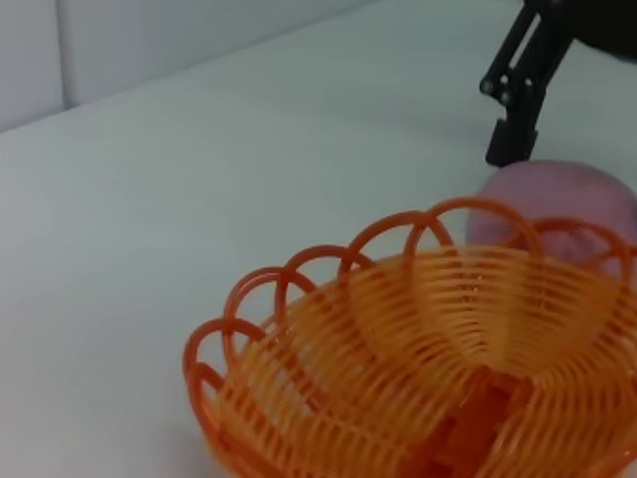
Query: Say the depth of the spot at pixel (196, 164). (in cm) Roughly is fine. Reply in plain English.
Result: Seen from the camera, the spot at pixel (196, 164) lies at a depth of 53 cm.
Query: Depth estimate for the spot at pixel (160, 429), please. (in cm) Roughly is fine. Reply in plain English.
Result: The depth of the spot at pixel (160, 429) is 34 cm.
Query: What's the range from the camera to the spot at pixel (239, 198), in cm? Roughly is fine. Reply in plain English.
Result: The depth of the spot at pixel (239, 198) is 50 cm.
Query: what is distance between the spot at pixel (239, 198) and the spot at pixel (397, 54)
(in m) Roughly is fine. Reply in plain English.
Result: The straight-line distance between the spot at pixel (239, 198) and the spot at pixel (397, 54) is 0.24 m.
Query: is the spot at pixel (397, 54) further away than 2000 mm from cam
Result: no
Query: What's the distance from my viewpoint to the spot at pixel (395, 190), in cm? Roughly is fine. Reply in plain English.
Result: The spot at pixel (395, 190) has a depth from the camera of 50 cm.
